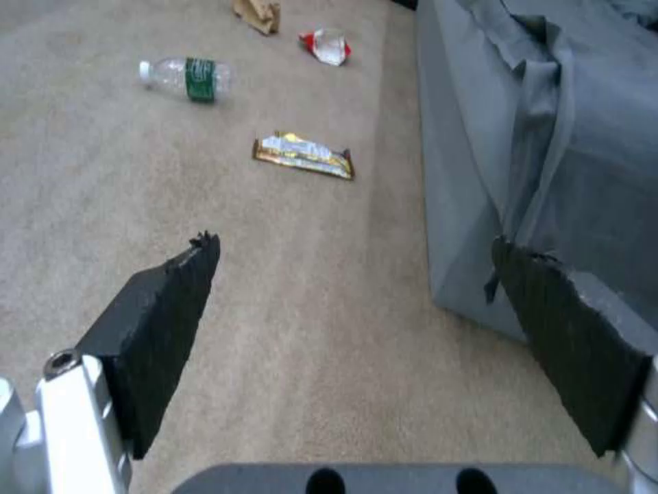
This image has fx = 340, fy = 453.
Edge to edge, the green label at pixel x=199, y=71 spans 2.2 in.
